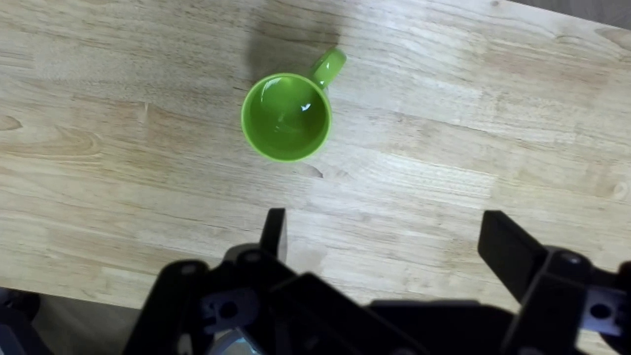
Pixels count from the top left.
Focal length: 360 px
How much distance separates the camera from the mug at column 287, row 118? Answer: 42.6 cm, roughly.
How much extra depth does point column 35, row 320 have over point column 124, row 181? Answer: Point column 35, row 320 sits 97.2 cm further back.
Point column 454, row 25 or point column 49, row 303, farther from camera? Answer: Point column 49, row 303 is the more distant one.
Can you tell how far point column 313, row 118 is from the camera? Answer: The depth is 42.0 cm.
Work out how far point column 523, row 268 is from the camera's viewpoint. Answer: Looks like 12.8 cm.
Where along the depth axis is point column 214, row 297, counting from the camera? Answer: Close to 10.9 cm.
